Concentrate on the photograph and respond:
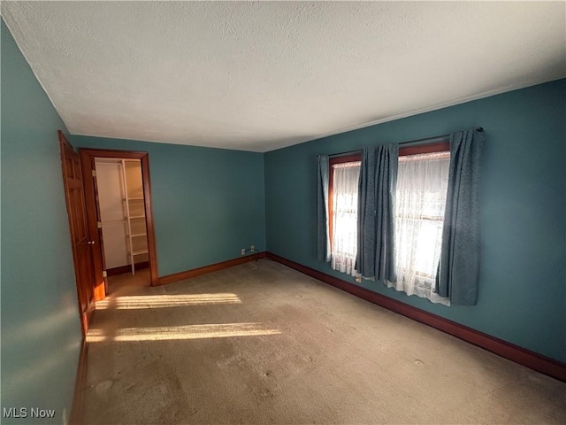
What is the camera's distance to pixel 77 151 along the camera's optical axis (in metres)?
2.89

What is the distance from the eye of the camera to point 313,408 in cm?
151

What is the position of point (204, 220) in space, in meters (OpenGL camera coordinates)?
(-1.37, -0.15, -3.97)

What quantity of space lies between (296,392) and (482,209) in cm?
214

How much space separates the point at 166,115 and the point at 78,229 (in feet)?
4.96

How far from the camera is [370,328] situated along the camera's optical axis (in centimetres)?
239

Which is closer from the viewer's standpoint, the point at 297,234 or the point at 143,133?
the point at 143,133

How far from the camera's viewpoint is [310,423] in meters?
1.41

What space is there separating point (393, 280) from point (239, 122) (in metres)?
2.45

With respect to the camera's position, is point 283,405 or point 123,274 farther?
point 123,274

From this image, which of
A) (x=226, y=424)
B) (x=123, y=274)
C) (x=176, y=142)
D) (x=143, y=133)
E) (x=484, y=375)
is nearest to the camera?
(x=226, y=424)

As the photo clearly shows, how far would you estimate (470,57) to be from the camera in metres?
1.32

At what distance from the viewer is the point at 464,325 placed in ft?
7.05

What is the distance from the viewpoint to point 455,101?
6.57 feet

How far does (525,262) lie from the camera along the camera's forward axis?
181 centimetres

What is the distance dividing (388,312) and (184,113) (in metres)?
3.09

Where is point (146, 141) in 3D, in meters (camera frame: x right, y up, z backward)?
(-1.99, 1.04, -3.30)

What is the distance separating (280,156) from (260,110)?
212cm

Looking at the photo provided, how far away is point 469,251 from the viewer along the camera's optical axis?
2.00 meters

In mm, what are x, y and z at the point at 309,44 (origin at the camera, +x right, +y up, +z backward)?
(138, 856, -1158)

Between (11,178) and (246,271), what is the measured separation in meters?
3.40

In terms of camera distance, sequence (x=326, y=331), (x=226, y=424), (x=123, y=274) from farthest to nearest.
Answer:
(x=123, y=274), (x=326, y=331), (x=226, y=424)

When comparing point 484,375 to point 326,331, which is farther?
point 326,331
